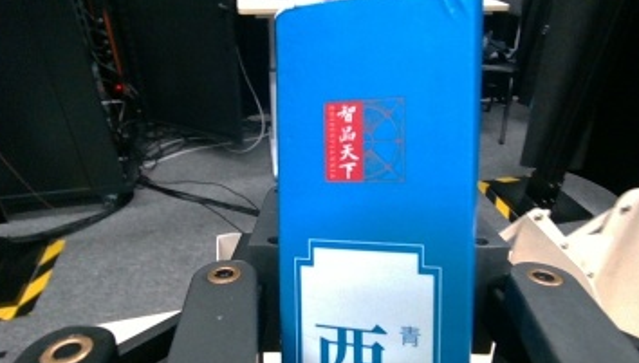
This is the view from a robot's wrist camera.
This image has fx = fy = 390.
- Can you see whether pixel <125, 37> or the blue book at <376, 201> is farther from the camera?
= pixel <125, 37>
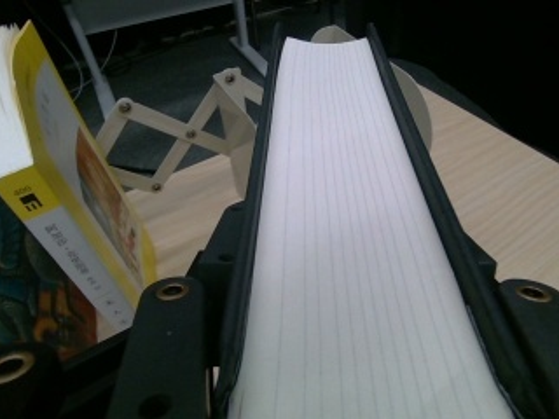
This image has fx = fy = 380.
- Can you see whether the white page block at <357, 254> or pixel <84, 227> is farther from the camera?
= pixel <84, 227>
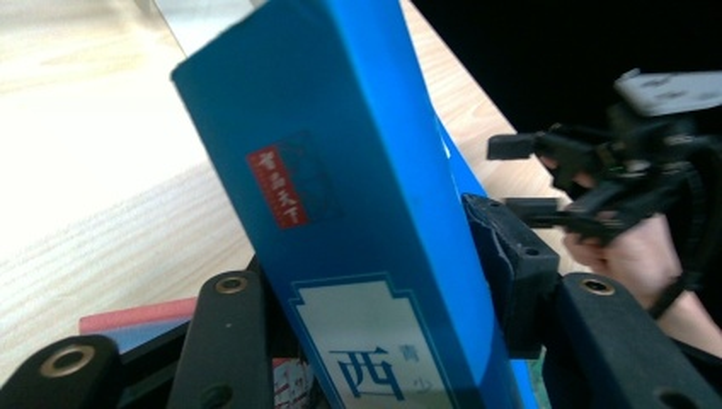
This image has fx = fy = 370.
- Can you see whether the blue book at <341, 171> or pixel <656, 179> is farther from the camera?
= pixel <656, 179>
